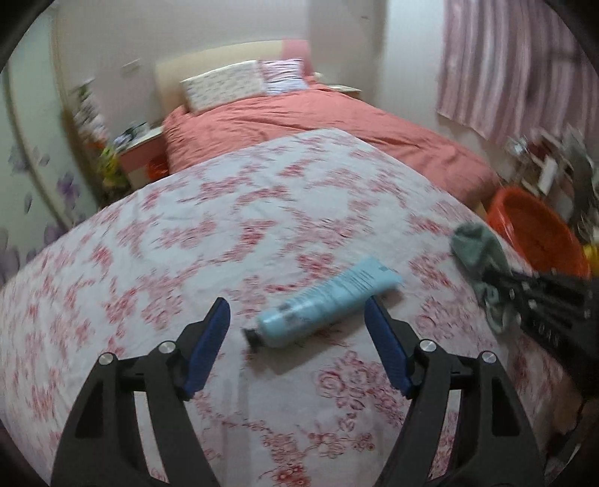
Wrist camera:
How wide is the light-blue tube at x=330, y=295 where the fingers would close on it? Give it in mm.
27 mm

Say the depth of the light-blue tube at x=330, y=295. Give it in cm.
14 cm

